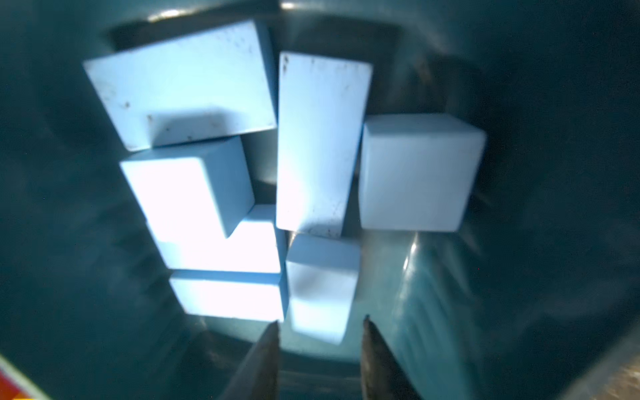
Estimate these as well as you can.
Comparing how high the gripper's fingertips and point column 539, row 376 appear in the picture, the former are higher.
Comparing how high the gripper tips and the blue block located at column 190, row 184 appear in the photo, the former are lower.
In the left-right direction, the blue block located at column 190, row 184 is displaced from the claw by 4.1 cm to the left.
